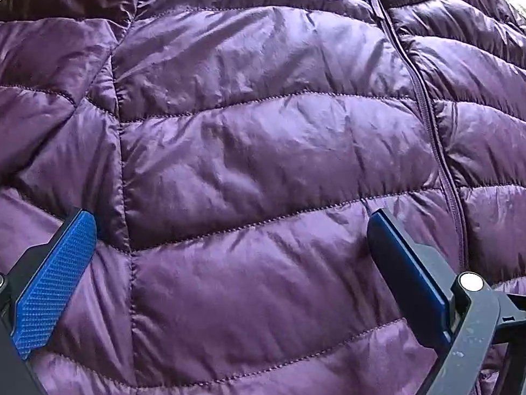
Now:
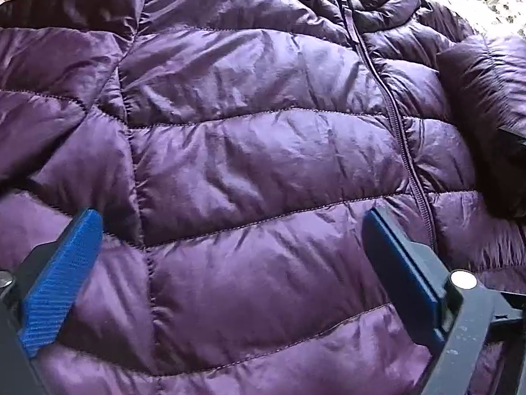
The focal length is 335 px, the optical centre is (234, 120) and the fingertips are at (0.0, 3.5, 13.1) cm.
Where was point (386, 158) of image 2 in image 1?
[412, 148]
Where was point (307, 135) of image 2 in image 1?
[320, 122]
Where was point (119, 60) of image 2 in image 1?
[113, 48]
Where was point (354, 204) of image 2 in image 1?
[373, 202]
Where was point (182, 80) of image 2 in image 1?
[180, 67]
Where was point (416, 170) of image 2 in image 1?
[447, 161]
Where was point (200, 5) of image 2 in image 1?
out of view
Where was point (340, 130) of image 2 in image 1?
[359, 116]
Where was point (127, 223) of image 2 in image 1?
[112, 225]
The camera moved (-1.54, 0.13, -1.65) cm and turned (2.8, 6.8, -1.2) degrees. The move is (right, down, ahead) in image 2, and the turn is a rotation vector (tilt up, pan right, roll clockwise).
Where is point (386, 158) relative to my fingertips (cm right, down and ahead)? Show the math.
Match in image 1: (412, 148)
Lens distortion: too large to triangulate
Depth by eye ≈ 16.7 cm
Right of the camera ≈ 8.2 cm
Down from the camera ≈ 2.1 cm
From the fingertips = (right, down, depth) − fingertips = (8.2, 2.1, 16.7) − (0.0, 3.5, 13.1) = (8.2, -1.4, 3.6) cm
Between the fingers? no
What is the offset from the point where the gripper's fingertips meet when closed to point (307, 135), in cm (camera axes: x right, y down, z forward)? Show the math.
Match in image 1: (320, 122)
Lens distortion: small
With the camera's turn undone = (320, 122) rotated by (-2.8, -6.8, 1.2) degrees = (279, 140)
Shift in x = 279 − 307 = -28 px
Pixels from centre = 279 − 234 = 45 px
Depth = (focal length × move right − pixels from centre × move ahead) ÷ shift = (335 × (-1.54) − 45 × (-1.65)) ÷ (-28) = (-515.9 − (-74.25)) ÷ (-28) = -441.65 ÷ (-28) = 15.8 cm
Right of the camera = (x − centre x) × depth ÷ focal length = (307 − 234) × 15.8 ÷ 335 = 3.4 cm
Down from the camera = (y − centre y) × depth ÷ focal length = (135 − 120) × 15.8 ÷ 335 = 0.7 cm
From the fingertips = (right, down, depth) − fingertips = (3.4, 0.7, 15.8) − (0.0, 3.5, 13.1) = (3.4, -2.8, 2.7) cm
Between the fingers? no
